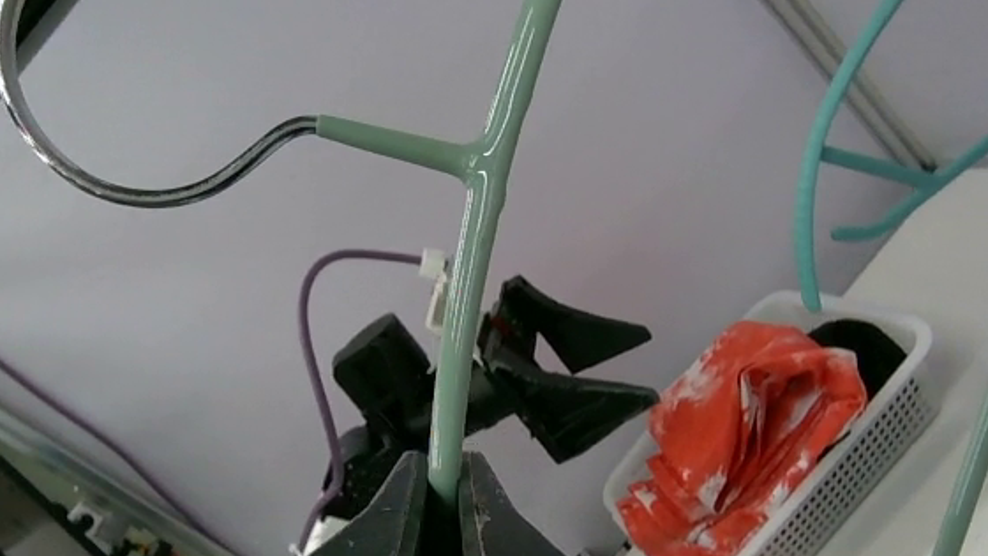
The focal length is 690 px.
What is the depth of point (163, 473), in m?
0.87
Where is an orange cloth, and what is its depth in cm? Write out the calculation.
Position in the image: (741, 426)
Edge pixels: (633, 544), (818, 345)
Span in the image = √((818 − 633)² + (544 − 345)²) = 272 px
Actual span ≈ 27.8 cm
Distance = focal length × actual span / span in the image = 690 × 27.8 / 272 = 70.5 cm
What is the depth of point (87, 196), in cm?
78.6
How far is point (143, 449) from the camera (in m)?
0.86
